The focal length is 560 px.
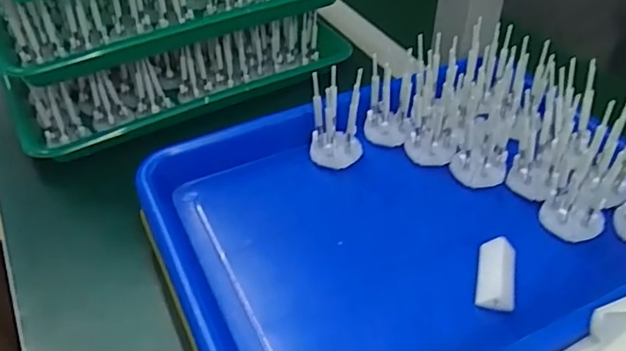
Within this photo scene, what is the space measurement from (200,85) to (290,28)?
4.36 inches

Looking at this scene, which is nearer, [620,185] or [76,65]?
[620,185]

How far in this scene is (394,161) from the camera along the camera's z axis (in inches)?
17.02

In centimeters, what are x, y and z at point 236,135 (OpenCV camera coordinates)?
(-5.8, -3.0, 42.1)

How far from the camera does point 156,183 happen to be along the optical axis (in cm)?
39.4

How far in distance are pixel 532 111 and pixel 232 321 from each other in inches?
11.03

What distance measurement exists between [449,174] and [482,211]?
0.039m

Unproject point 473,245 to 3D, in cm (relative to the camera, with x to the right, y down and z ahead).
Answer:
(10.6, 4.6, 37.0)

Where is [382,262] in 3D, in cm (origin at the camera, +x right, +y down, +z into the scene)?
(4.5, 5.6, 36.4)

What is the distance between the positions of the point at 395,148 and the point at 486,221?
93mm

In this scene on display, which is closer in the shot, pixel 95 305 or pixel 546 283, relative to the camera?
pixel 546 283

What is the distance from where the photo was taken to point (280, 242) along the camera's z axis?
379 mm

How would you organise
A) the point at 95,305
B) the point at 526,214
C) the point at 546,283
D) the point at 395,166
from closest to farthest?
the point at 546,283, the point at 526,214, the point at 395,166, the point at 95,305

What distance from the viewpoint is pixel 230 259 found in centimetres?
37.3

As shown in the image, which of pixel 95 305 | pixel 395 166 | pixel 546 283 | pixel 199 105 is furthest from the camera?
pixel 95 305

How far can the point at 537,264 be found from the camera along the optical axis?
35.9 cm

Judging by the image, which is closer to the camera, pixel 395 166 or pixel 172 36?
pixel 395 166

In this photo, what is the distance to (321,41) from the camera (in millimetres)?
595

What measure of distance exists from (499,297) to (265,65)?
352 mm

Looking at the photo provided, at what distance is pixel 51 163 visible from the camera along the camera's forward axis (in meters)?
0.577

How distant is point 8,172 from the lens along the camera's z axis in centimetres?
56.7

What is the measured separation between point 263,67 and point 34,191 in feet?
0.889

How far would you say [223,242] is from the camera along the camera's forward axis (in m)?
0.382
